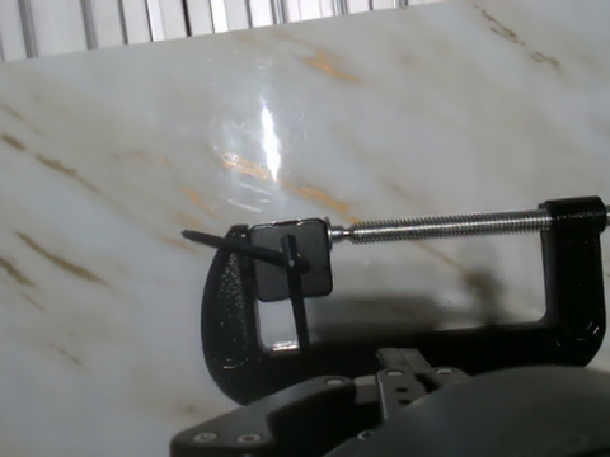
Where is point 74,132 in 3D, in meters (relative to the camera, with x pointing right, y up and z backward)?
(-0.169, 0.070, -0.421)

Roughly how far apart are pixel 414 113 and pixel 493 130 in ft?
0.20

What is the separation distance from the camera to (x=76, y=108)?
42.1cm

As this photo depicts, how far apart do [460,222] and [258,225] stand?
146mm

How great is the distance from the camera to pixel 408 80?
430mm

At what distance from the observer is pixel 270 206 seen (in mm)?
429

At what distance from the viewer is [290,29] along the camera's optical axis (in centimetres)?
42.5

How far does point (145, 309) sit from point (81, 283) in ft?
0.16

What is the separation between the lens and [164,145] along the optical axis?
1.392 feet

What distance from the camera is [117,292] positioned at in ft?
1.40

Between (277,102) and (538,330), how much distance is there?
0.26 m

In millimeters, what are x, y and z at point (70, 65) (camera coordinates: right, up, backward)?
(-171, 119, -420)

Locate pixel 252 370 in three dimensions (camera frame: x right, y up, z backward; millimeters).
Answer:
(-38, -103, -418)

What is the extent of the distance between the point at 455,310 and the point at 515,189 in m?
0.10

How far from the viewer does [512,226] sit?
0.42 metres

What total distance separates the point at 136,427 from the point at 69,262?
0.13 meters

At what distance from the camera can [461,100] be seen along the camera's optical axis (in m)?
0.43

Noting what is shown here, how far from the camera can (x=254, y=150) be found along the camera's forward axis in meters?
0.43
